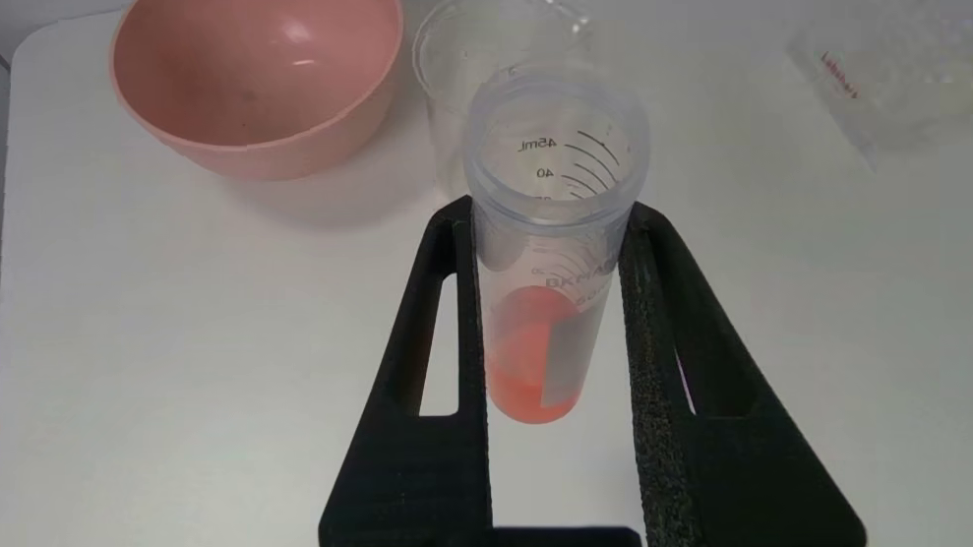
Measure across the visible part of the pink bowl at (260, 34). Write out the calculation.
True size ≈ 14.5 cm
Edge pixels: (111, 53), (394, 62)
Apparent size = √((394 - 111)² + (62 - 53)²) = 283 px
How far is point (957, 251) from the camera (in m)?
0.35
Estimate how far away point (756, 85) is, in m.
0.41
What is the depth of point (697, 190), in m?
0.37
